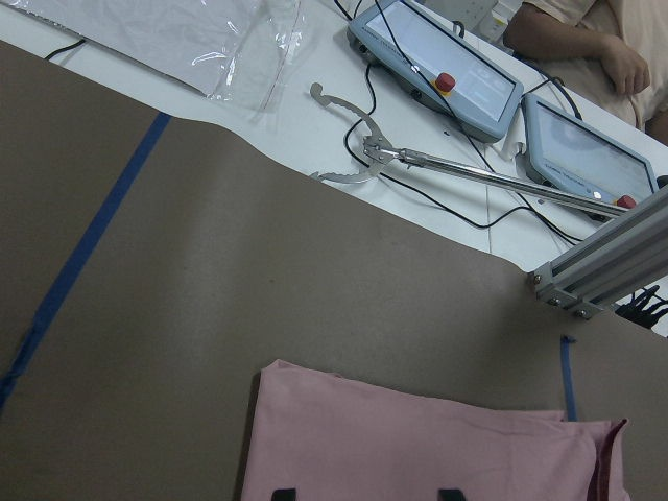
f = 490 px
The camera is separated from point x=258, y=305 by thirteen inches.
The distance between the lens and point x=542, y=444 is fifteen inches.
The Euclidean distance from point x=410, y=53 to point x=542, y=444 measures twenty-four inches.
The camera depth at point x=420, y=182 is twenty-six inches.
Of point x=410, y=53 and point x=381, y=249, nearest the camera position is point x=381, y=249.
As far as I can tell, point x=424, y=439 is thirteen inches from the camera.
Taking depth into account, point x=258, y=305 and point x=381, y=249 are five inches apart.
